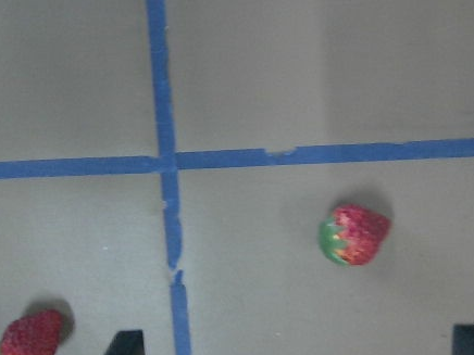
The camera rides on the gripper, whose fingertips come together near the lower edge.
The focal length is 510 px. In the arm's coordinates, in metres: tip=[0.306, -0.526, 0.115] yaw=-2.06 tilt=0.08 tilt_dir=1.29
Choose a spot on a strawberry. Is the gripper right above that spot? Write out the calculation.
Strawberry: pixel (350, 237)
Where the gripper would land: (298, 235)
Error right in the image ≈ 0.026 m
Error up in the image ≈ 0.007 m
Image right, in the arm's axes = (cos(yaw), sin(yaw)) = (cos(-2.06), sin(-2.06)) = (-0.470, -0.883)
Image up, in the arm's axes = (-sin(yaw), cos(yaw)) = (0.883, -0.470)
Move = error right × image right + error up × image up = 0.026 × (-0.470, -0.883) + 0.007 × (0.883, -0.470) = (-0.006, -0.026) m
Goal = tip + move = (0.306, -0.526) + (-0.006, -0.026) = (0.300, -0.552) m
Length of the move = √((-0.006)² + (-0.026)²) = 0.027 m
Lined up (within 0.02 m)? 0.027 ≥ 0.02, so no
